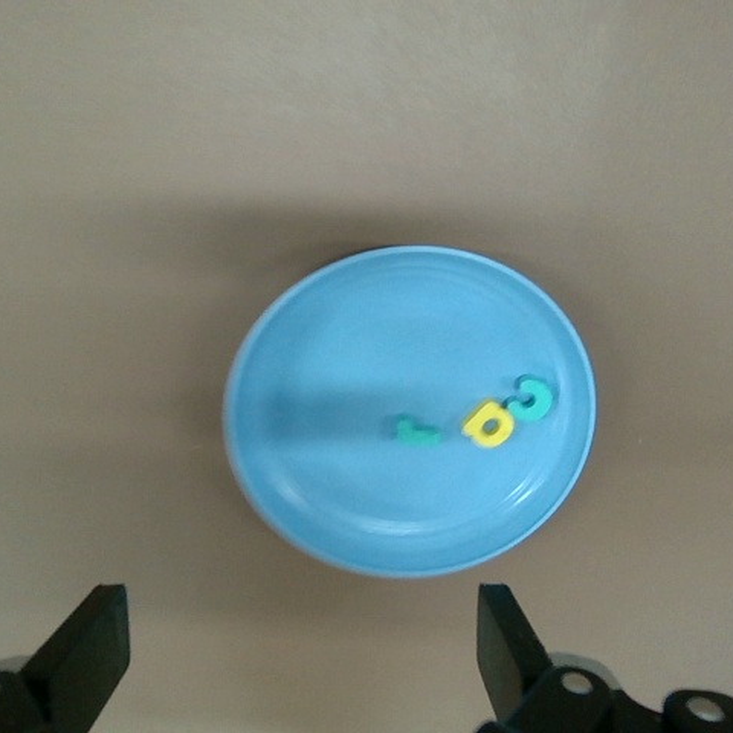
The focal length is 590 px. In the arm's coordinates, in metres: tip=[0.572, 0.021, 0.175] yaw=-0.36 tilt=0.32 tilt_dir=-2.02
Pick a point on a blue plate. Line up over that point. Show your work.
Blue plate: at (359, 381)
Going straight down, the gripper lands at: (332, 360)
Offset right in the image ≈ 0.015 m
Offset up in the image ≈ -0.012 m
Image right, in the arm's axes = (cos(yaw), sin(yaw)) = (cos(-0.36), sin(-0.36)) = (0.936, -0.352)
Image up, in the arm's axes = (-sin(yaw), cos(yaw)) = (0.352, 0.936)
Move = offset right × image right + offset up × image up = 0.015 × (0.936, -0.352) + (-0.012) × (0.352, 0.936) = (0.010, -0.017) m
Target = tip + move = (0.572, 0.021) + (0.010, -0.017) = (0.582, 0.004) m
Distance to move = √(0.010² + (-0.017)²) = 0.01972 m
Lined up already (within 0.02 m)? 0.01972 < 0.02, so yes
